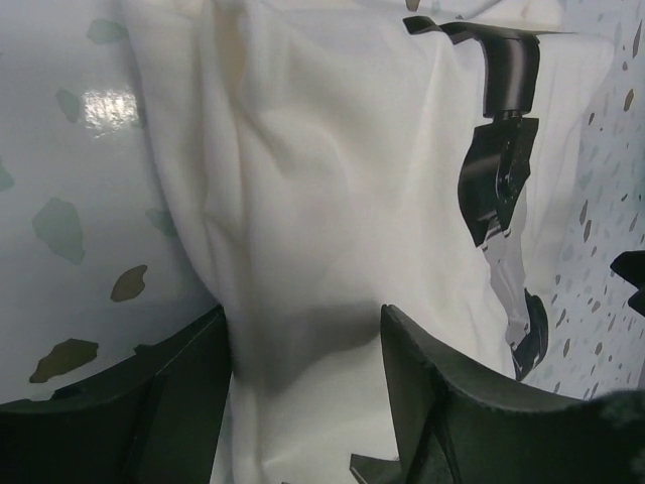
Question: Tell me how far into the scene the white shirt at <323, 182> sits, measured from the camera. Use centimetres. No need to be exact.
Answer: 13

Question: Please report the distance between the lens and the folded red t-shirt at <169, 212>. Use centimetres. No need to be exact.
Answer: Not found.

Question: What distance is there between the spot at <166, 292> and the spot at <553, 338>, in centimetres? No need to be exact.
Answer: 35

Question: From where this photo was taken, how far away is the spot at <143, 199>, in centimetres? No need to be exact.
Answer: 12

